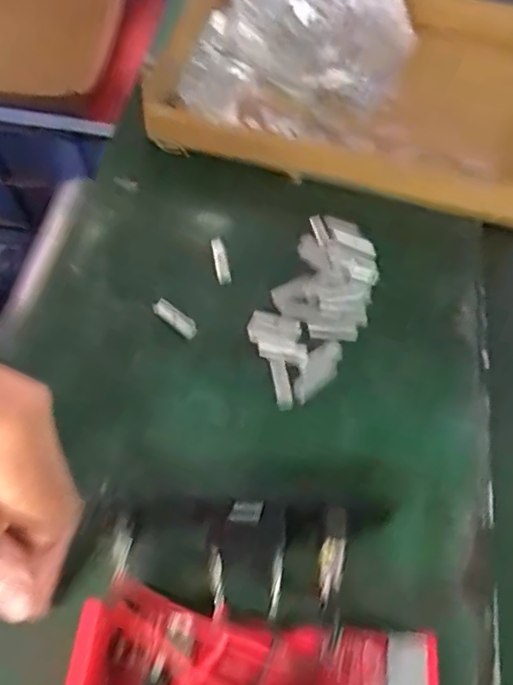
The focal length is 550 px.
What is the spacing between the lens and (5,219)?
2.680 ft

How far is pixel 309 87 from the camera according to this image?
449 millimetres

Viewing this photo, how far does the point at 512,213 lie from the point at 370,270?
0.12 meters

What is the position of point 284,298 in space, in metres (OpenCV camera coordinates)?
(0.018, -0.029, 0.358)

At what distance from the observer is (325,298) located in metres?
0.36

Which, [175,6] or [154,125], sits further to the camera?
[175,6]

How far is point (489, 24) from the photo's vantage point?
0.49 metres

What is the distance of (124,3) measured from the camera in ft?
2.56

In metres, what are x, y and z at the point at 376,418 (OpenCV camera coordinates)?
(0.072, 0.045, 0.321)

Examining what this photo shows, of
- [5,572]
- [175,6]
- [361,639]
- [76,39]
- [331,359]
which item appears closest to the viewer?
[5,572]

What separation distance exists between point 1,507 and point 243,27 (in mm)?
387

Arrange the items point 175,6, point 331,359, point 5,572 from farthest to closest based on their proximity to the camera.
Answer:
point 175,6 → point 331,359 → point 5,572

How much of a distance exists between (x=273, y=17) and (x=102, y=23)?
51.8 cm

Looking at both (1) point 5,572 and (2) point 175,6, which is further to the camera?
(2) point 175,6

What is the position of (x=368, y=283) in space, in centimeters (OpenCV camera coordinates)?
(7.5, -3.9, 36.3)

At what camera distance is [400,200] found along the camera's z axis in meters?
0.41

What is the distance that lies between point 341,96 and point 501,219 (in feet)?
0.54

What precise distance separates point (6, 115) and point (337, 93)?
38.3 centimetres

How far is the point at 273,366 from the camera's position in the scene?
1.089 feet

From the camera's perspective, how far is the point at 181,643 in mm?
237

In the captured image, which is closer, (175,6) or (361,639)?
(361,639)

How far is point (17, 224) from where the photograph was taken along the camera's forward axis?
82.5 cm

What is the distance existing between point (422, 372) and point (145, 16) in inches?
26.81
